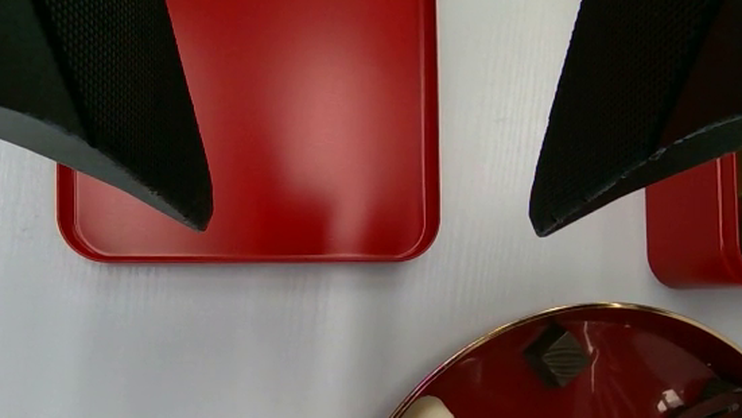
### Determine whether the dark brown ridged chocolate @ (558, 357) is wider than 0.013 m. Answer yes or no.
yes

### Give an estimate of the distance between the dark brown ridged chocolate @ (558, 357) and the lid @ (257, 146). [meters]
0.191 m

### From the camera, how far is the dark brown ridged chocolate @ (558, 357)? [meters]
0.277 m

